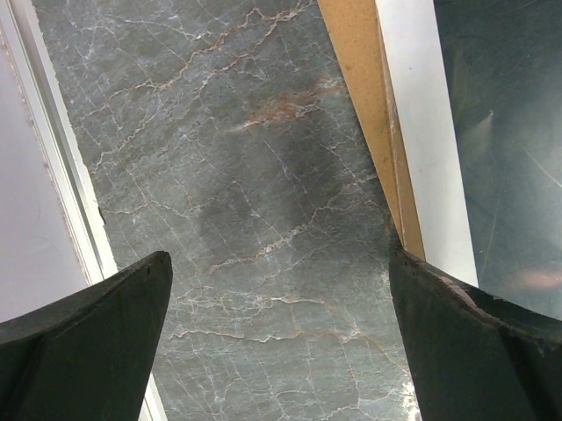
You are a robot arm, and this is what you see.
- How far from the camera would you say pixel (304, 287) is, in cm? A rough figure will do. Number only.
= 17
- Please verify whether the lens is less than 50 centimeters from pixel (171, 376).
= yes
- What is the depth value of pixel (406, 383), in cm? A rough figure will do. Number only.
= 17
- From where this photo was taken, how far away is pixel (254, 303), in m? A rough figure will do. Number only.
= 0.18
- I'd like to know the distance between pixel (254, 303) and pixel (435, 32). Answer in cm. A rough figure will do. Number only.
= 13
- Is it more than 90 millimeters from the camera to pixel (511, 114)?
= yes
